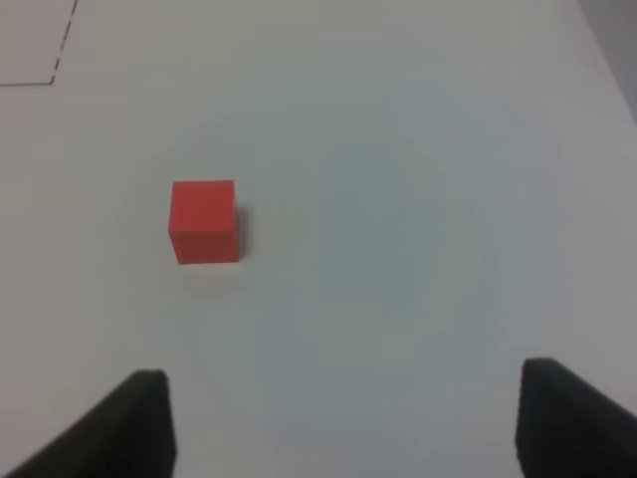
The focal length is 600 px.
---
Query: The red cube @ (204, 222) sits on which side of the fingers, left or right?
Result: Left
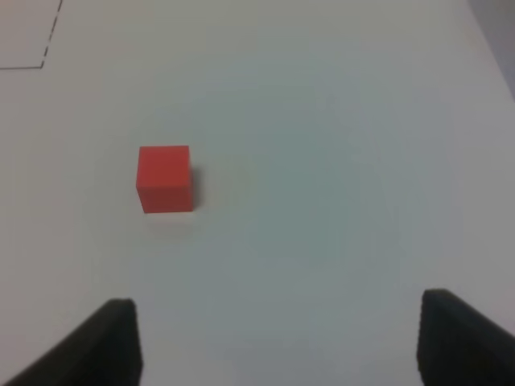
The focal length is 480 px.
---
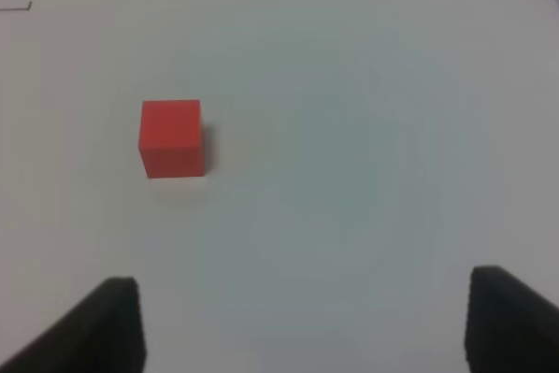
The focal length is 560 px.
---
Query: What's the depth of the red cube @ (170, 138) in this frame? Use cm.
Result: 38.1 centimeters
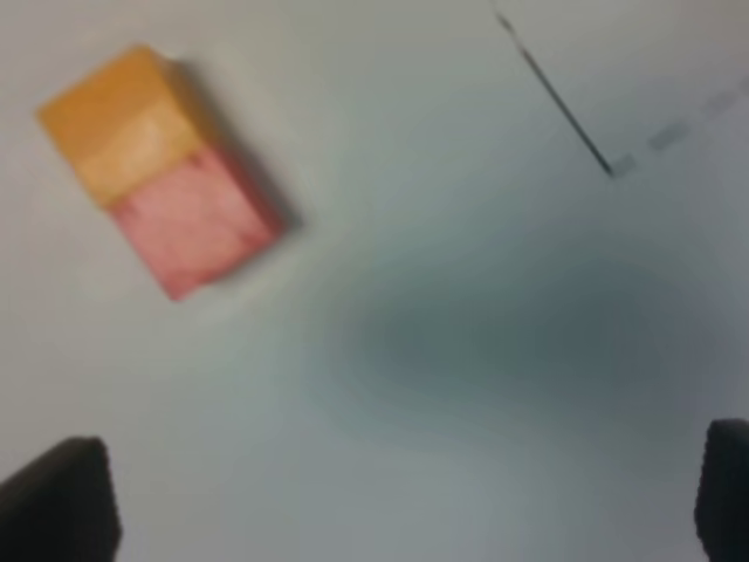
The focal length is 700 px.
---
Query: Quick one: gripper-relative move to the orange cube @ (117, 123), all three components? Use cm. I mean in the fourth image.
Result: 8.7 centimeters to the left, 3.5 centimeters up, 13.4 centimeters forward
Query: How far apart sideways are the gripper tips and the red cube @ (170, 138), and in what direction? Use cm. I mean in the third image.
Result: 7.6 centimeters to the left
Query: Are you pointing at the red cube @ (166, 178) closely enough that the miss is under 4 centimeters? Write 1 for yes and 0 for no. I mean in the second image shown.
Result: 0
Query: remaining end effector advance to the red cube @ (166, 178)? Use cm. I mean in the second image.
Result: 25.8 centimeters
